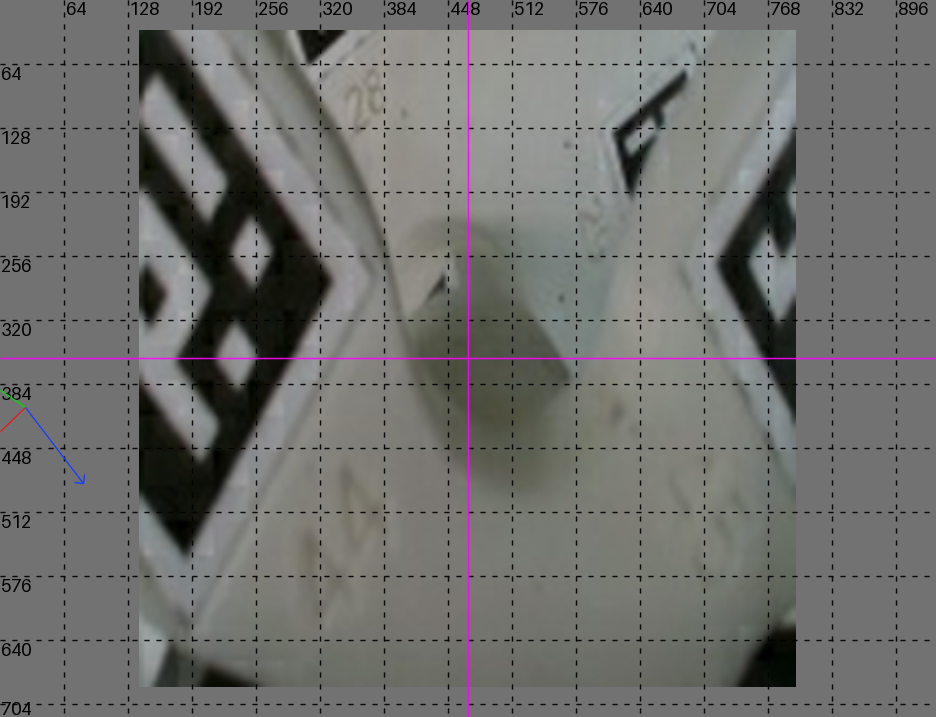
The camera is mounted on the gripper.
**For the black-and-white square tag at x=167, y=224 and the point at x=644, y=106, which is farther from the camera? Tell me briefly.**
the point at x=644, y=106

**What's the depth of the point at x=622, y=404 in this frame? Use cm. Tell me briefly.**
Approximately 6.7 centimetres.

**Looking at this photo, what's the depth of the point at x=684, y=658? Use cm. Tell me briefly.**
The camera is 7.4 centimetres from the point at x=684, y=658.

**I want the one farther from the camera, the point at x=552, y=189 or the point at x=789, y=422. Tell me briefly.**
The point at x=552, y=189 is the more distant one.

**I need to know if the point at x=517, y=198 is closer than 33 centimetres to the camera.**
yes

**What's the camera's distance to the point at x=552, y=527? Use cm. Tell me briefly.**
Somewhere near 7.0 centimetres.

